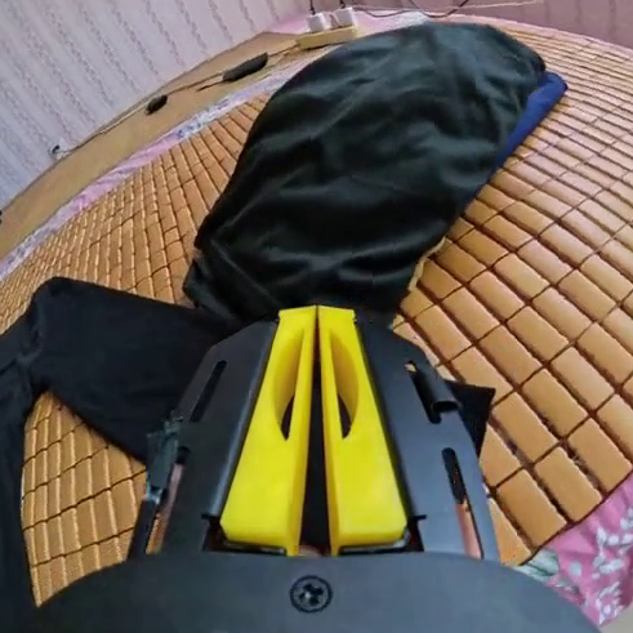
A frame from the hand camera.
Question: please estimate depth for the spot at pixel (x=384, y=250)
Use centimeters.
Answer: Estimated at 23.3 cm.

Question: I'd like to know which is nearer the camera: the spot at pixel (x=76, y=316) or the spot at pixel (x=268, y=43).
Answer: the spot at pixel (x=76, y=316)

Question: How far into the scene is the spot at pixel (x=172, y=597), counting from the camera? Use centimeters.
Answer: 4.2 cm.

